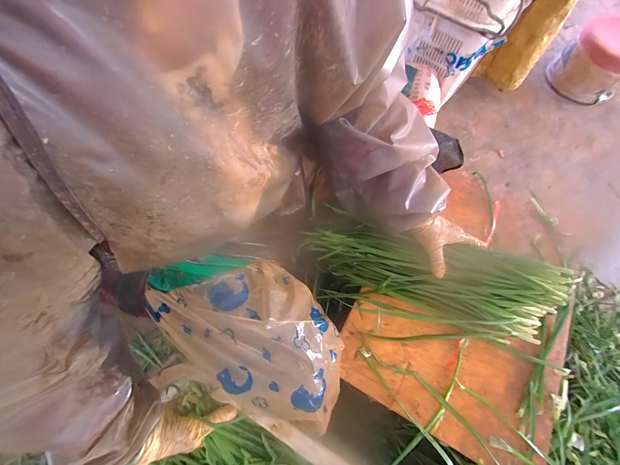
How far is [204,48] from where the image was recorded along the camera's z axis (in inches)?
6.32

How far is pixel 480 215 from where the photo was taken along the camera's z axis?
582 mm

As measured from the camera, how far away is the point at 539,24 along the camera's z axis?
795 mm

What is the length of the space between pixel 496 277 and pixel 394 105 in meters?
0.344

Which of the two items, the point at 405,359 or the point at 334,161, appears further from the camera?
the point at 405,359

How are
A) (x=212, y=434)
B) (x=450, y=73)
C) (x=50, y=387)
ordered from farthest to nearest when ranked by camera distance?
(x=450, y=73)
(x=212, y=434)
(x=50, y=387)

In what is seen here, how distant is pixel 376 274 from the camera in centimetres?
49.6

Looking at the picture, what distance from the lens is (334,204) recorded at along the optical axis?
1.688ft

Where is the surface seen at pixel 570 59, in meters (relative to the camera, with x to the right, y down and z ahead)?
(1.040, -0.691, 1.065)

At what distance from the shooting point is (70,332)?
0.257 meters

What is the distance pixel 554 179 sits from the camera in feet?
3.582

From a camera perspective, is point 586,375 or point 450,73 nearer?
point 586,375

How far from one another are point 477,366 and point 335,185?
15.85 inches

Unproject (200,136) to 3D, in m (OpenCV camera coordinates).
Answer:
(-0.076, -0.067, 0.187)

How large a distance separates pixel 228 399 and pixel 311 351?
16.8cm

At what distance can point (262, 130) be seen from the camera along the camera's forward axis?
26.0cm

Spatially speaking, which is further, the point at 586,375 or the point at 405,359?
the point at 586,375

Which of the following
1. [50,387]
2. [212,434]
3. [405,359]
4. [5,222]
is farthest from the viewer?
[405,359]

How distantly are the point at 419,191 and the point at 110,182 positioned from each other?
1.254 ft

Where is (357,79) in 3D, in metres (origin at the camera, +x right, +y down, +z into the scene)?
(0.043, -0.138, 0.240)

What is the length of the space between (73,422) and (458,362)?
21.17 inches

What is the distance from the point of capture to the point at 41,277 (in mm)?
175

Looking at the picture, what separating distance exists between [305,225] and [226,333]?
258mm
